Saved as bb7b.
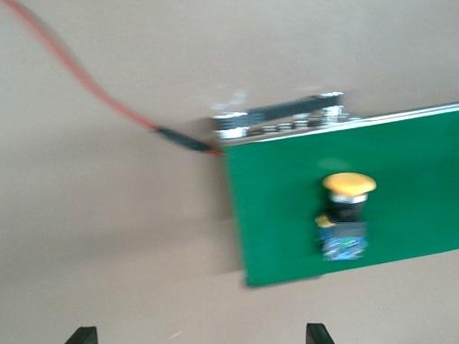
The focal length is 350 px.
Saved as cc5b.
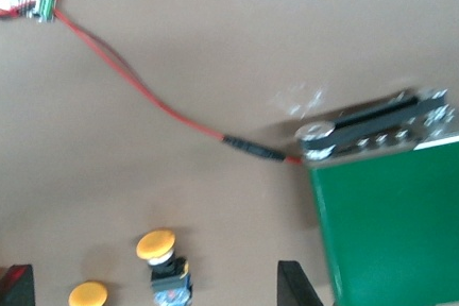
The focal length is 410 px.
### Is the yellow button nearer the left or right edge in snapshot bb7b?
Right

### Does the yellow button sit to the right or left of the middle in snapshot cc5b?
Left

